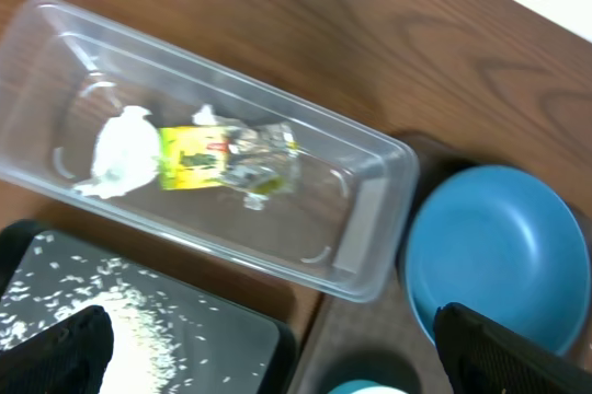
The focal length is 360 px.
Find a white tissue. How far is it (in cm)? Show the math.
Position in the image: (128, 146)
Edges: (96, 143), (157, 172)
Size in pixels = sqrt((157 - 96)^2 + (172 - 143)^2) = 68 px
Actual size: about 5.8 cm
Depth = focal length * actual size / size in pixels = 360 * 5.8 / 68 = 30.7 cm
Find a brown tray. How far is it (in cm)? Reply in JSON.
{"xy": [370, 344], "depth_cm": 36.6}
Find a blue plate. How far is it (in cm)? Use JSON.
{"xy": [496, 256], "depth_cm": 39.5}
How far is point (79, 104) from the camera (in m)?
0.343
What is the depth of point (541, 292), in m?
0.381
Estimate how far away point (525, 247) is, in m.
0.398
